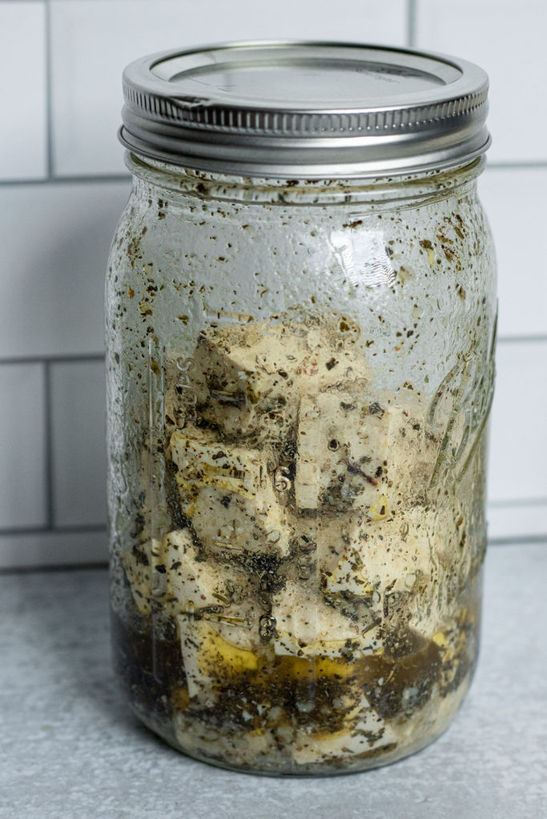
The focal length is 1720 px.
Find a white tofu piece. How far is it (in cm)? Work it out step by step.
Position in the image: (270, 371)
Opposite edges: (196, 396), (356, 340)
Size in pixels = √((356 - 196)² + (396 - 340)²) = 170 px
Physical size ≈ 4.1 cm
Distance from the camera = focal length × physical size / size in pixels = 1720 × 4.1 / 170 = 41.5 cm
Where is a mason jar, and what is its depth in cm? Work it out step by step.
Position in the image: (299, 401)
Opposite edges: (294, 770), (308, 42)
Size in pixels = √((308 - 294)² + (770 - 42)²) = 728 px
Physical size ≈ 18.3 cm
Distance from the camera = focal length × physical size / size in pixels = 1720 × 18.3 / 728 = 43.2 cm
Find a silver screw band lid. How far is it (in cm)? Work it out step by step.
Position in the image: (303, 110)
Opposite edges: (123, 107), (484, 113)
Size in pixels = √((484 - 123)² + (113 - 107)²) = 361 px
Physical size ≈ 8.6 cm
Distance from the camera = focal length × physical size / size in pixels = 1720 × 8.6 / 361 = 41.0 cm
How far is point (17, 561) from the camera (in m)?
0.565
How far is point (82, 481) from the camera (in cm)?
55.9
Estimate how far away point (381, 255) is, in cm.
41.8
